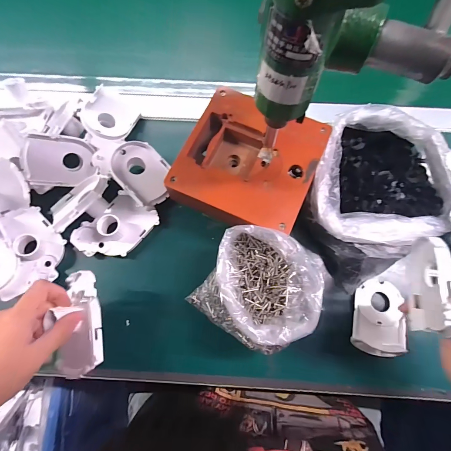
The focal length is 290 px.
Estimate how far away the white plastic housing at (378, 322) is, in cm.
34.0
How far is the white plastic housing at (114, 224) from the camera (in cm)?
35.9
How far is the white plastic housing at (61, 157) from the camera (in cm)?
37.0
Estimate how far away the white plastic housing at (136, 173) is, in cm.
38.2
